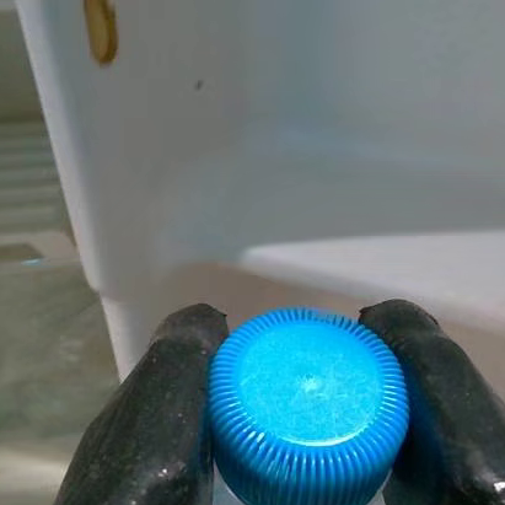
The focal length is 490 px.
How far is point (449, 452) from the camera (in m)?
0.06
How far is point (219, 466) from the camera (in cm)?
7.2
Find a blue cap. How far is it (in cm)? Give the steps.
Location: (310, 412)
Endpoints: (211, 417), (407, 417)
Size in the image = 407 - 211 = 196 px
Real size ≈ 2.8 cm
Distance = focal length · real size / size in the image = 490 · 2.8 / 196 = 7.0 cm
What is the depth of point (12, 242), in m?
0.35
